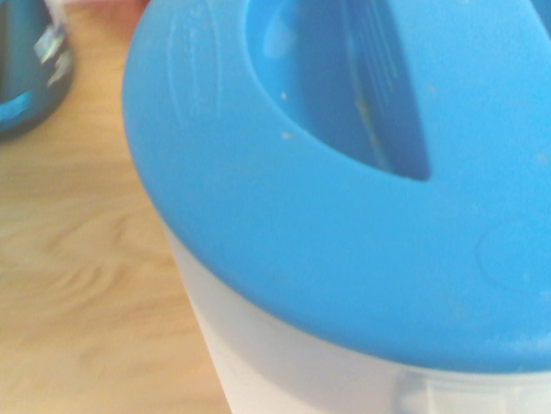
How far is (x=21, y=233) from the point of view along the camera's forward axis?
1.218 feet

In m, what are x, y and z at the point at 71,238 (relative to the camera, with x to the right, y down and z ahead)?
(-0.118, 0.018, 0.371)

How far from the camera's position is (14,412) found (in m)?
0.315

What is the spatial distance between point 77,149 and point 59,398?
0.159 metres

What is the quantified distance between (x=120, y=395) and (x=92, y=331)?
39 millimetres

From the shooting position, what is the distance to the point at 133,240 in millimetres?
371

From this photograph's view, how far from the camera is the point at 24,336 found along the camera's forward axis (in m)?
0.337

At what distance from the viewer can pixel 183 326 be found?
34.4cm

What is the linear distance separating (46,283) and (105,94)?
14.2 cm

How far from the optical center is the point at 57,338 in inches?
13.28

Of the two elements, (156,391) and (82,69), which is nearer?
(156,391)

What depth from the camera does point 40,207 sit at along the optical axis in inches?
15.02

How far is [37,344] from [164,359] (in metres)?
0.067

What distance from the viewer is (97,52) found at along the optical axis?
45.3 cm

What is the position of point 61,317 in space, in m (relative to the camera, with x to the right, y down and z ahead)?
(-0.115, 0.059, 0.344)

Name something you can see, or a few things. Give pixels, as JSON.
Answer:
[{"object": "dark tub", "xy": [10, 52]}, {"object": "blue lid", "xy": [376, 186]}]
